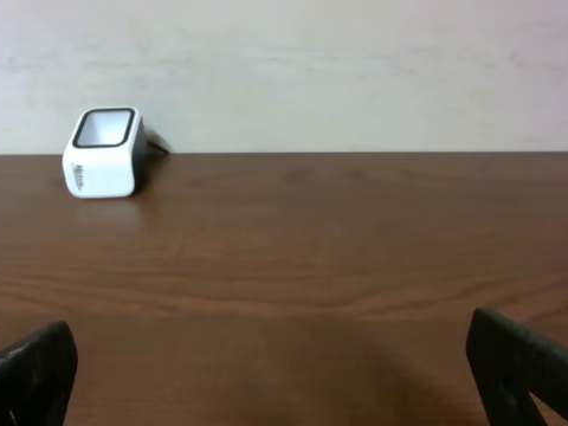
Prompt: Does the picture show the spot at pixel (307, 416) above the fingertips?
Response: No.

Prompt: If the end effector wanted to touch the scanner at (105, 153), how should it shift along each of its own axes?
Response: Measured from the fingertips in the gripper frame, the scanner at (105, 153) lies 20 cm to the left, 6 cm down and 39 cm forward.

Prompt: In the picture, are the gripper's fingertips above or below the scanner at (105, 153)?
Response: The gripper's fingertips appear below the scanner at (105, 153) in the picture.

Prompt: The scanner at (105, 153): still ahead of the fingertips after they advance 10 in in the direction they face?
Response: yes

